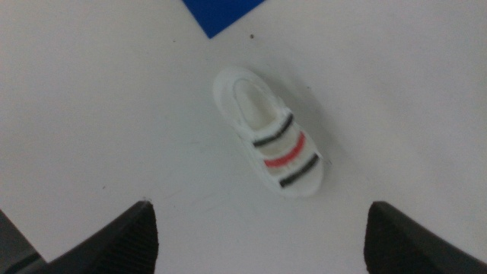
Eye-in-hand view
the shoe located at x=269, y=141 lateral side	Right.
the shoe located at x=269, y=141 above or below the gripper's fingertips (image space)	Above.
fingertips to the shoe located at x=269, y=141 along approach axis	161 millimeters.
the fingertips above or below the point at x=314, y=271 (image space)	Above.
